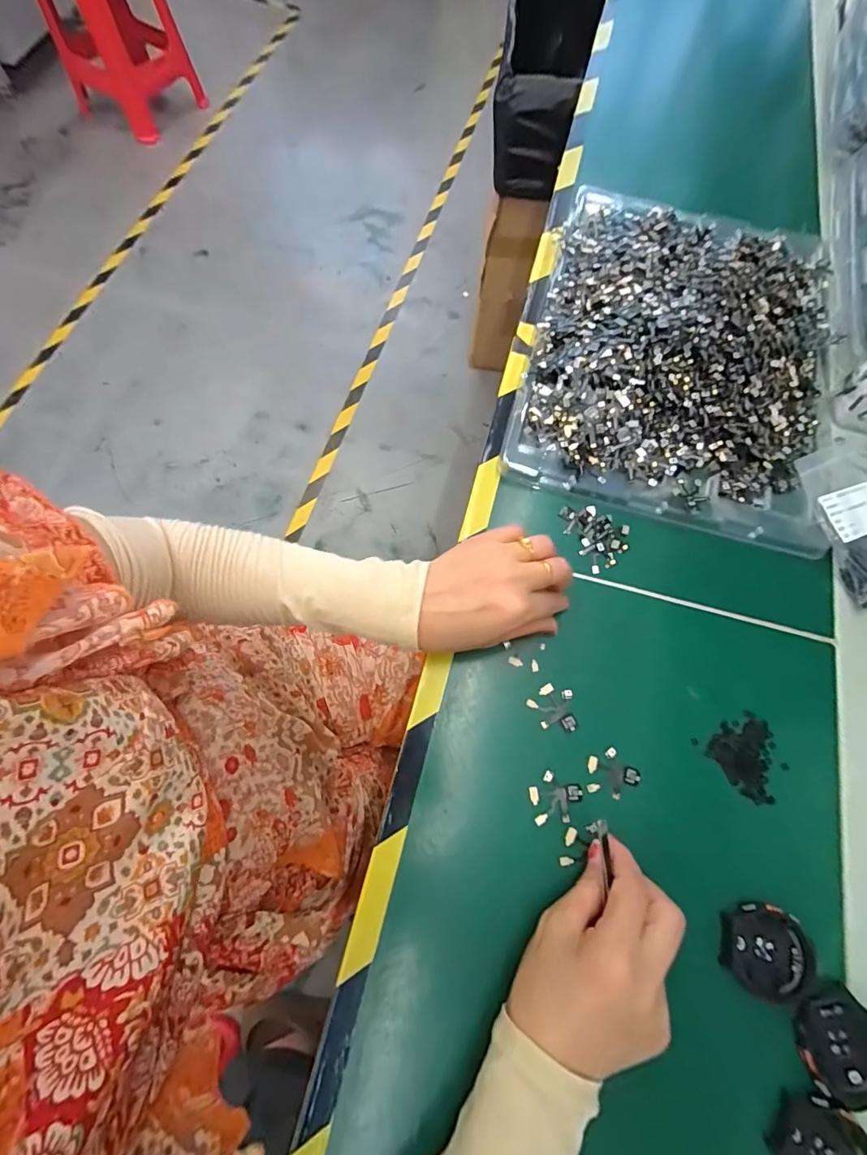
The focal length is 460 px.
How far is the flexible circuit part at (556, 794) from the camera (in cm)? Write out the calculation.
Edges: (527, 792), (584, 792)
Real size ≈ 3.8 cm
Size in the image = 584 - 527 = 57 px
Depth = focal length * real size / size in the image = 460 * 3.8 / 57 = 30.7 cm
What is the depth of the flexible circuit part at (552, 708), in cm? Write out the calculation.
Edges: (525, 701), (571, 701)
Real size ≈ 3.3 cm
Size in the image = 571 - 525 = 46 px
Depth = focal length * real size / size in the image = 460 * 3.3 / 46 = 33.0 cm
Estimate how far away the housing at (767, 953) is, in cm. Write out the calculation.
Edges: (767, 903), (767, 1002)
Real size ≈ 6.0 cm
Size in the image = 1002 - 903 = 99 px
Depth = focal length * real size / size in the image = 460 * 6.0 / 99 = 27.9 cm
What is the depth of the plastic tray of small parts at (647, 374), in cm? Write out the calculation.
Edges: (503, 453), (826, 536)
Real size ≈ 30.9 cm
Size in the image = sqrt((826 - 503)^2 + (536 - 453)^2) = 333 px
Depth = focal length * real size / size in the image = 460 * 30.9 / 333 = 42.7 cm
